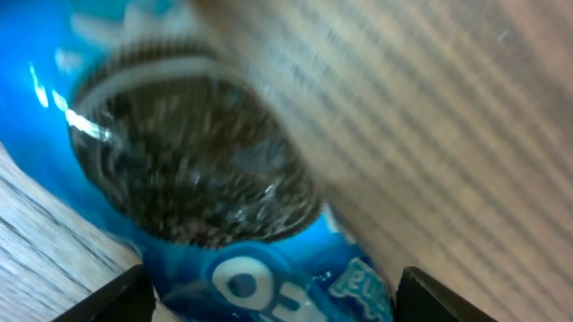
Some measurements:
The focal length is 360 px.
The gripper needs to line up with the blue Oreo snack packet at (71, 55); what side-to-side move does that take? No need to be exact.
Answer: For the blue Oreo snack packet at (71, 55): 4 centimeters to the left.
